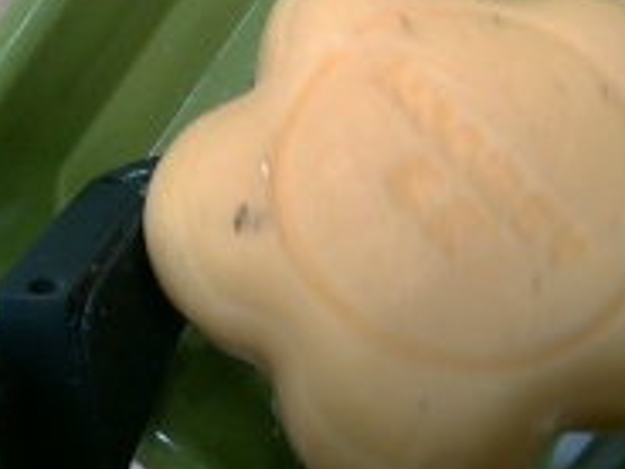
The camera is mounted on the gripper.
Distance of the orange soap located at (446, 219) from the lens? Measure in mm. 61mm.
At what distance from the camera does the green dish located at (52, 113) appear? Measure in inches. 4.0in.
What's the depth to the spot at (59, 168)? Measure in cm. 10.8cm.
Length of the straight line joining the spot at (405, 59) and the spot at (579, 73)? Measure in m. 0.015m.
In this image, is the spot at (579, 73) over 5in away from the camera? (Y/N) N.
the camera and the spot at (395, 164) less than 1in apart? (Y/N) N.
